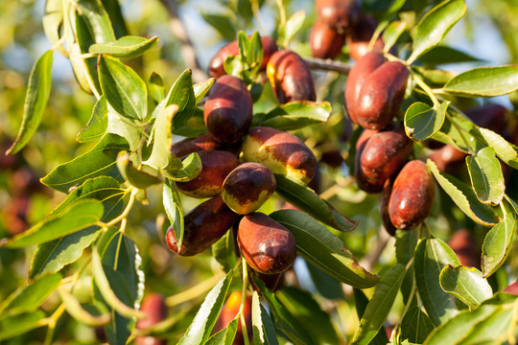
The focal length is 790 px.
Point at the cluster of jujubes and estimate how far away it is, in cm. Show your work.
Location: (245, 166)
Edge pixels: (250, 275), (262, 37)
Apparent size = √((262 − 250)² + (275 − 37)²) = 238 px
Physical size ≈ 9.1 cm
Depth = focal length × physical size / apparent size = 790 × 9.1 / 238 = 30.2 cm
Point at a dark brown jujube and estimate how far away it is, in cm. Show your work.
Location: (375, 91)
Edge pixels: (364, 127), (384, 57)
Apparent size = √((384 − 364)² + (127 − 57)²) = 73 px
Physical size ≈ 3.0 cm
Depth = focal length × physical size / apparent size = 790 × 3.0 / 73 = 32.5 cm
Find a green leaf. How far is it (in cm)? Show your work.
Location: (324, 249)
Edge pixels: (275, 211), (370, 287)
Apparent size = √((370 − 275)² + (287 − 211)²) = 122 px
Physical size ≈ 4.5 cm
Depth = focal length × physical size / apparent size = 790 × 4.5 / 122 = 29.1 cm
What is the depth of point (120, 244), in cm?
29.1
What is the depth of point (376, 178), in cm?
33.4
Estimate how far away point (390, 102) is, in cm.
32.5
